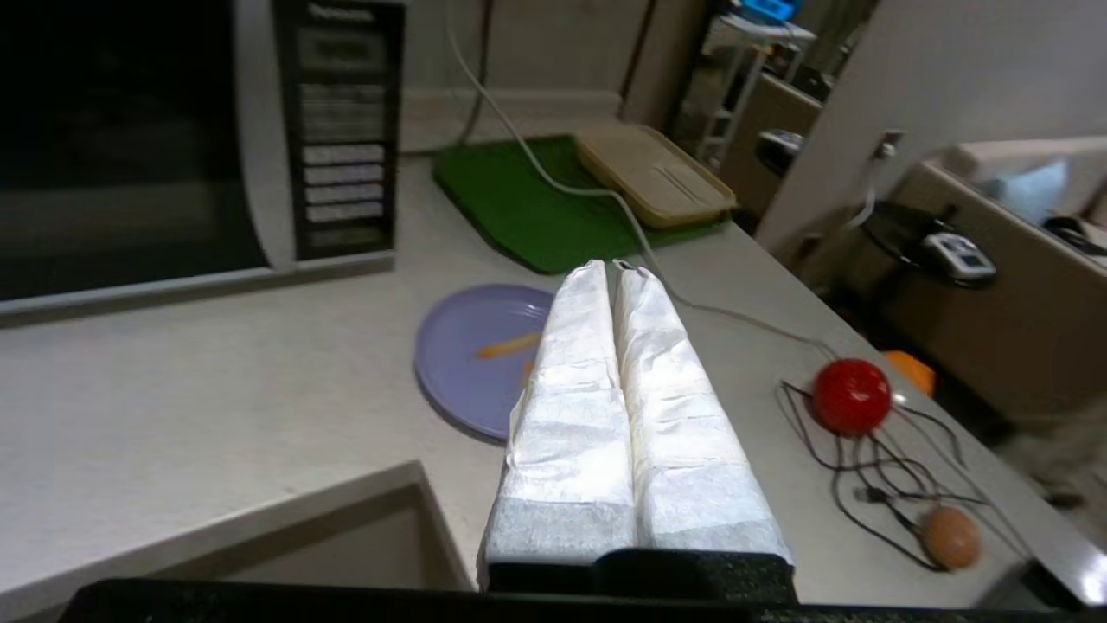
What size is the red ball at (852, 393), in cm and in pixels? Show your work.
Actual size ≈ 7.7 cm
Edge pixels: (830, 431), (870, 363)
Apparent size = √((870 - 830)² + (431 - 363)²) = 79 px
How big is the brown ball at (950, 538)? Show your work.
Actual size ≈ 4.6 cm
Edge pixels: (931, 555), (971, 521)
Apparent size = √((971 - 931)² + (555 - 521)²) = 52 px
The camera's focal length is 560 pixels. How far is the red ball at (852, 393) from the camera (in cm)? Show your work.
Distance from the camera = focal length · actual size / apparent size = 560 · 7.7 / 79 = 54.6 cm
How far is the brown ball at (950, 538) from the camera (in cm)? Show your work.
Distance from the camera = focal length · actual size / apparent size = 560 · 4.6 / 52 = 49.5 cm
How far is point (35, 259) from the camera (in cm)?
42.3
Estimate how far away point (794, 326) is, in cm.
70.5
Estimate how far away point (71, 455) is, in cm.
40.5
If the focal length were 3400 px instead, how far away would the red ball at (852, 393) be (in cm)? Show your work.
Distance from the camera = focal length · actual size / apparent size = 3400 · 7.7 / 79 = 331.4 cm
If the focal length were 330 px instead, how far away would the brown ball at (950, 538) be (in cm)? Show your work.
Distance from the camera = focal length · actual size / apparent size = 330 · 4.6 / 52 = 29.2 cm
